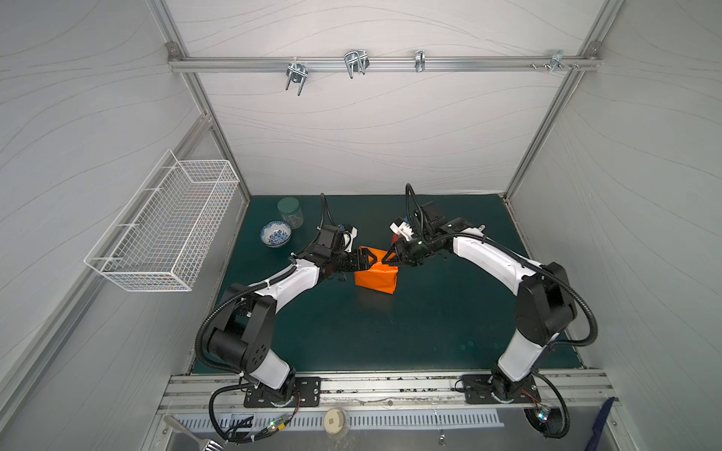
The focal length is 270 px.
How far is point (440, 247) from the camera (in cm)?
65.8
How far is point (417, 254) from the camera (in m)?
0.755
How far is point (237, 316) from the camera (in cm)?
50.6
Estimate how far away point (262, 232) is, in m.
1.054
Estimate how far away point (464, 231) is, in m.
0.637
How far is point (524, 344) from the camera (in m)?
0.557
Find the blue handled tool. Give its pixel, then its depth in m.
(597, 428), 0.703 m
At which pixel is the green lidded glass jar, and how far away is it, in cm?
(289, 208), 105.6 cm
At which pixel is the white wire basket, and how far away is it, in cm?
(153, 242), 68.2 cm
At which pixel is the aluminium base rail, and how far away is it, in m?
(179, 391), 0.764 m
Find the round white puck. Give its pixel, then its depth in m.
(334, 418), 0.620 m
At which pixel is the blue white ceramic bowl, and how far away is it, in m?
(275, 233), 1.095 m
